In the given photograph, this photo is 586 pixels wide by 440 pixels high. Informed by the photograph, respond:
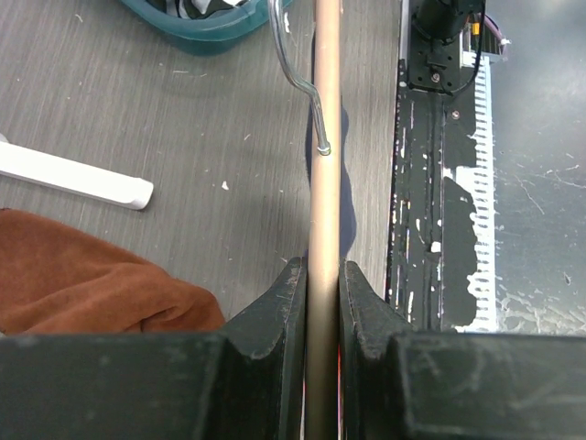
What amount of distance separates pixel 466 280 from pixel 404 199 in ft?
0.385

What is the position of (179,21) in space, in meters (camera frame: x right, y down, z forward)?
(-0.112, -0.198, 0.405)

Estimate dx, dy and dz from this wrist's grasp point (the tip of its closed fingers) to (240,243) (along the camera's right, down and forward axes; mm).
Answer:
(-66, 7, 287)

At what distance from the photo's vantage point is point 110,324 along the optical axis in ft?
1.154

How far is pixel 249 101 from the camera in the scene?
481 millimetres

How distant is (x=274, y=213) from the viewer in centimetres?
44.8

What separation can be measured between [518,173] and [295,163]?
285 mm

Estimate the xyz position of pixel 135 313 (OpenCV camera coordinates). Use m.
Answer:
(-0.137, 0.082, 0.356)

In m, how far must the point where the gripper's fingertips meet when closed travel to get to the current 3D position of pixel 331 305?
0.028

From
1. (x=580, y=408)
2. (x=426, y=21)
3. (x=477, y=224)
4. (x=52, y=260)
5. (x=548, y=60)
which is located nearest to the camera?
(x=580, y=408)

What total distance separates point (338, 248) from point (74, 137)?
16.67 inches

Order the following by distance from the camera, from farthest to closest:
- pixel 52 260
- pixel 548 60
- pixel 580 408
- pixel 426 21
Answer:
pixel 548 60 → pixel 426 21 → pixel 52 260 → pixel 580 408

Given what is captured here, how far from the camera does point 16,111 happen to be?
1.494ft

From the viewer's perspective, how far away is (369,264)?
440 millimetres

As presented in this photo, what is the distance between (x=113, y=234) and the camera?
16.88 inches

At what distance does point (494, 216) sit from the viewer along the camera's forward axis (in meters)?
0.463

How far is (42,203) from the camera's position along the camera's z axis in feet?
1.414

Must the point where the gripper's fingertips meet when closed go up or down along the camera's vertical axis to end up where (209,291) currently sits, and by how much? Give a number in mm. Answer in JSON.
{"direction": "down", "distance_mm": 55}

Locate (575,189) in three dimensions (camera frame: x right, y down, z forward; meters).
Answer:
(0.366, -0.040, 0.481)

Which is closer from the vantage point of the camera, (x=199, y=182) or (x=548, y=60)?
(x=199, y=182)

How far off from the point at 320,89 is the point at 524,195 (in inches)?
16.99

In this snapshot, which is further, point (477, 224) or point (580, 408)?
point (477, 224)

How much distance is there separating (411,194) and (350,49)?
20.8cm

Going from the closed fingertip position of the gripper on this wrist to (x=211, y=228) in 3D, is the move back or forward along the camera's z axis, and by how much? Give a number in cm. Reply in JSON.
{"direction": "forward", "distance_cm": 28.9}

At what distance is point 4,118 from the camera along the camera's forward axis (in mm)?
452

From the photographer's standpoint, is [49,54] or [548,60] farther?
[548,60]
